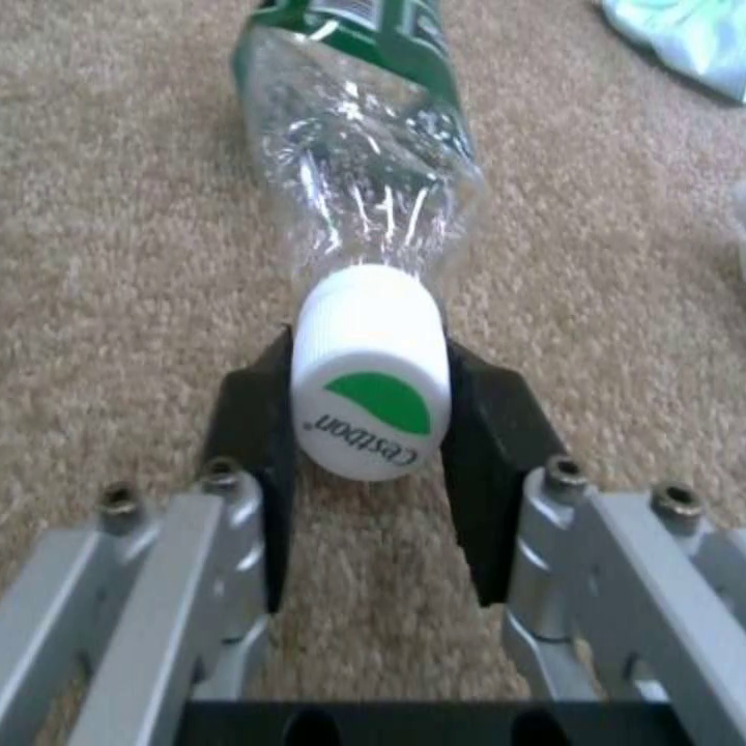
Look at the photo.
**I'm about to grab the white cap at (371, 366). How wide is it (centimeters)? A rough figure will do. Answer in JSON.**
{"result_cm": 3}

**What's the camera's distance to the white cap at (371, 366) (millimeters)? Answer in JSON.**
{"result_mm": 99}

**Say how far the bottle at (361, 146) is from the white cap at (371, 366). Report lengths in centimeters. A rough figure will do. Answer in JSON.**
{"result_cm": 5}

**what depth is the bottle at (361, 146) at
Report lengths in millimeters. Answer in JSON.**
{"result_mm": 128}

